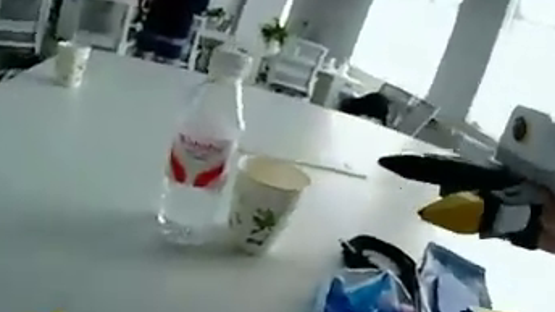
Q: If a second camera were placed far out along the first camera's view direction, facing back at it, which object would it see as closer, the small cup located at x=71, y=57 or the paper cup located at x=262, y=214?
A: The small cup
Q: If pixels are streamed from the bottom row upward, does the small cup located at x=71, y=57 arrive before the paper cup located at x=262, y=214?
A: No
Q: If you listed the objects in the order a Hebrew reader scans a line, which comes last, the small cup located at x=71, y=57 or the paper cup located at x=262, y=214?
A: The small cup
Q: If every pixel's y is replaced by the image height minus y, which side of the paper cup located at x=262, y=214 does the small cup located at x=71, y=57 land on, right or left?
A: Left
